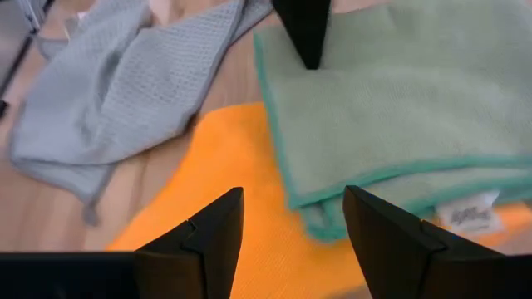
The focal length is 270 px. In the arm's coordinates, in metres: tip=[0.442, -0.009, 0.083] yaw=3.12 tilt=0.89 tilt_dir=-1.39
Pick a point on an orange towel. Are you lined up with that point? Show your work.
Orange towel: pixel (293, 267)
Where the gripper would land, going straight down: (311, 234)
Error right in the picture ≈ -0.014 m
Error up in the picture ≈ -0.018 m
Picture right, in the arm's axes = (cos(yaw), sin(yaw)) = (cos(3.12), sin(3.12)) = (-1.000, 0.022)
Picture up, in the arm's axes = (-sin(yaw), cos(yaw)) = (-0.022, -1.000)
Move = error right × picture right + error up × picture up = -0.014 × (-1.000, 0.022) + (-0.018) × (-0.022, -1.000) = (0.014, 0.018) m
Goal = tip + move = (0.442, -0.009) + (0.014, 0.018) = (0.456, 0.009) m
Distance to move = √(0.014² + 0.018²) = 0.023 m
Lined up (within 0.02 m)? 0.023 ≥ 0.02, so no
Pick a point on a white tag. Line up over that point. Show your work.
White tag: pixel (466, 214)
Where the gripper would land, going straight down: (311, 234)
Error right in the picture ≈ 0.096 m
Error up in the picture ≈ 0.010 m
Picture right, in the arm's axes = (cos(yaw), sin(yaw)) = (cos(3.12), sin(3.12)) = (-1.000, 0.022)
Picture up, in the arm's axes = (-sin(yaw), cos(yaw)) = (-0.022, -1.000)
Move = error right × picture right + error up × picture up = 0.096 × (-1.000, 0.022) + 0.010 × (-0.022, -1.000) = (-0.096, -0.008) m
Goal = tip + move = (0.442, -0.009) + (-0.096, -0.008) = (0.346, -0.017) m
Distance to move = √((-0.096)² + (-0.008)²) = 0.096 m
Lined up to begin with (within 0.02 m)? 0.096 ≥ 0.02, so no
